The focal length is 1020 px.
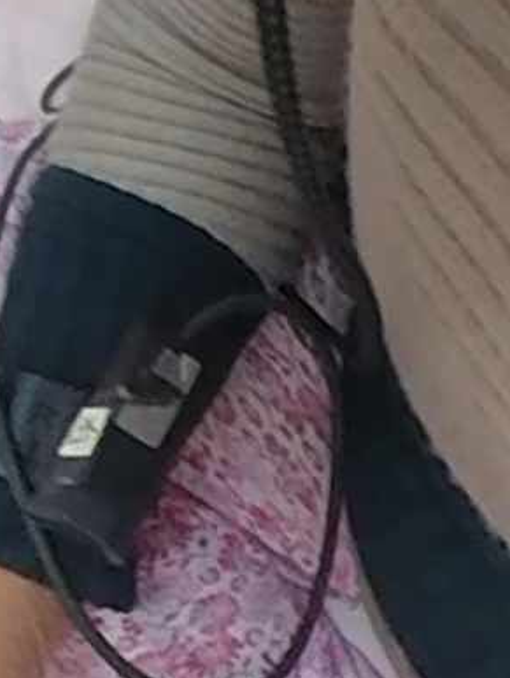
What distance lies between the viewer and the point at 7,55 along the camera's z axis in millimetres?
573

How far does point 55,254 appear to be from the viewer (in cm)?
35.5

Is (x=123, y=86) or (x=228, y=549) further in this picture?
(x=228, y=549)

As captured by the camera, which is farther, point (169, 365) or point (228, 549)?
point (228, 549)

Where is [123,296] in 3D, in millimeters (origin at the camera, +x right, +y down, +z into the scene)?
(-46, -14, 353)

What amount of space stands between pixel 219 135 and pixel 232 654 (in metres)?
0.209

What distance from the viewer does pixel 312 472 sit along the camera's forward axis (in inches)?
16.57

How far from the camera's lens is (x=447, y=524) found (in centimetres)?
34.5

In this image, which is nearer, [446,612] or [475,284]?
[475,284]

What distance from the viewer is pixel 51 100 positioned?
1.859ft

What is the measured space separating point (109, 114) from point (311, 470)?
163 millimetres

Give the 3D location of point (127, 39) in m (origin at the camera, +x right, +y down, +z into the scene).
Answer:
(-0.047, -0.111, 0.365)

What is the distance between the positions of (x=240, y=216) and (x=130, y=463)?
104 millimetres

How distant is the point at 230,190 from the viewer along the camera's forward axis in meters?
0.362

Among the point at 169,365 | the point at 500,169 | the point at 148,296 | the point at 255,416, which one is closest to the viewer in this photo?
the point at 500,169

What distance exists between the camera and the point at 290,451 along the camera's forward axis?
0.418m

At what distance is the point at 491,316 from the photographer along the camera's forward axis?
214 millimetres

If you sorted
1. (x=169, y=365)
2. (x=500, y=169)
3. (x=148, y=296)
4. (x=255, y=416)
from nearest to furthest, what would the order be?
(x=500, y=169), (x=169, y=365), (x=148, y=296), (x=255, y=416)

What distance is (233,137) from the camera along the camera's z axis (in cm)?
36.1

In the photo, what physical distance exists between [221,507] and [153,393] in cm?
13.0

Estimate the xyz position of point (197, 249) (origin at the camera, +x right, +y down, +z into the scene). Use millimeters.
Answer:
(-20, -31, 359)

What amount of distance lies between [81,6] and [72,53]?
0.031 metres

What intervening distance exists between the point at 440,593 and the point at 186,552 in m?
0.111
